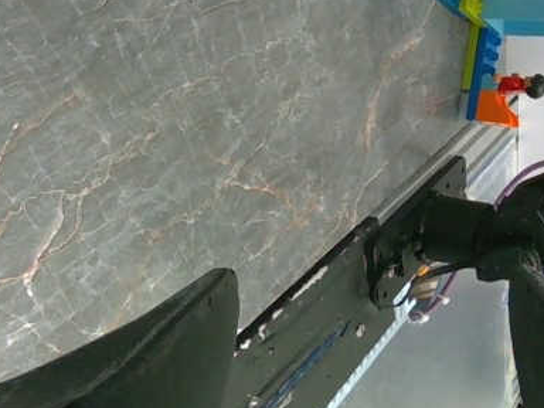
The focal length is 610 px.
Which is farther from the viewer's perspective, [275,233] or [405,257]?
[405,257]

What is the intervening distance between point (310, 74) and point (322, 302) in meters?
0.169

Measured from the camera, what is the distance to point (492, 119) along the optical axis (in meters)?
0.595

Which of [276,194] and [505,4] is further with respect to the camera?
[505,4]

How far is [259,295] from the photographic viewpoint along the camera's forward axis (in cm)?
40.3

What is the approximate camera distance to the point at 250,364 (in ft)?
1.326

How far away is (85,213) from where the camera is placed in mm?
293

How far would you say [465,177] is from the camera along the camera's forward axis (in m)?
0.638

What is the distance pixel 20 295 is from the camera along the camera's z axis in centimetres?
27.5

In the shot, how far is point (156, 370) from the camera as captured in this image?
97 mm

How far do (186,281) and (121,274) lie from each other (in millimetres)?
45

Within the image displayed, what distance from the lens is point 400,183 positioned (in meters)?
0.538

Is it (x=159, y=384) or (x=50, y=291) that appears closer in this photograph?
(x=159, y=384)

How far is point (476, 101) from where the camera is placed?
1.983 feet

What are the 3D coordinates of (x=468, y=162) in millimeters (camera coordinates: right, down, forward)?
(218, -47, 655)

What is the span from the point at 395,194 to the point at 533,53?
0.341 meters

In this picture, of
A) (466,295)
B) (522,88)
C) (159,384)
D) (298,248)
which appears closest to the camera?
(159,384)

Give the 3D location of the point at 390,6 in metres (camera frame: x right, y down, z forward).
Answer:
(0.094, -0.156, 0.474)

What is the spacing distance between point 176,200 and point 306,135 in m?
0.117

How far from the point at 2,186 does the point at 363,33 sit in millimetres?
283

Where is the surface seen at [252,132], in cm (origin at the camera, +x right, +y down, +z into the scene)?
(-1.0, -4.3, 37.2)

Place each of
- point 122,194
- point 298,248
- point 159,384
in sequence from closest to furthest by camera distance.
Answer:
point 159,384
point 122,194
point 298,248

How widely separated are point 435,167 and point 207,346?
0.503 m
